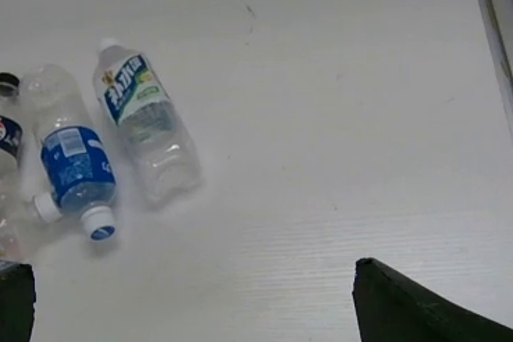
Input: The blue-labelled bottle at pixel (72, 152) - right of the hand or not? (yes/no)
Output: No
Input: How far is the blue-labelled bottle at pixel (72, 152) in front of your fingers, counting only the direction they point? Use a full sentence.
Output: Only counting the approach direction, the blue-labelled bottle at pixel (72, 152) is forward of the fingertip plane by 11.9 inches.
